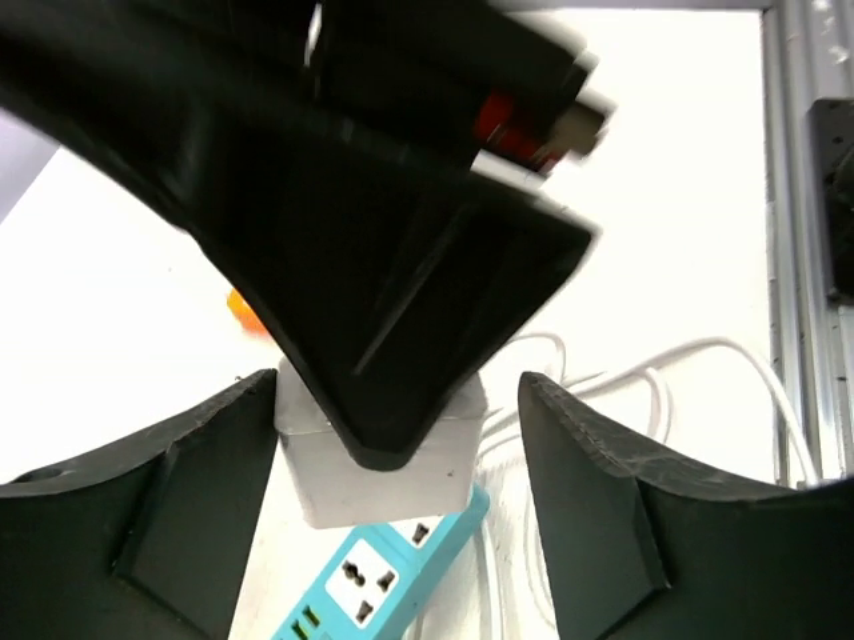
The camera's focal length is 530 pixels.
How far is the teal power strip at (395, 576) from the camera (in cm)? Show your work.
True size ≈ 5.6 cm
Endpoints: (346, 540), (426, 600)
Size in pixels = √((426 − 346)² + (600 − 540)²) = 100 px
Depth = focal length × true size / size in pixels = 530 × 5.6 / 100 = 29.7 cm
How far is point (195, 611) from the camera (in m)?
0.10
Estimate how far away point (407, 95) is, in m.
0.09
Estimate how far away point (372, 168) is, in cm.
8.0
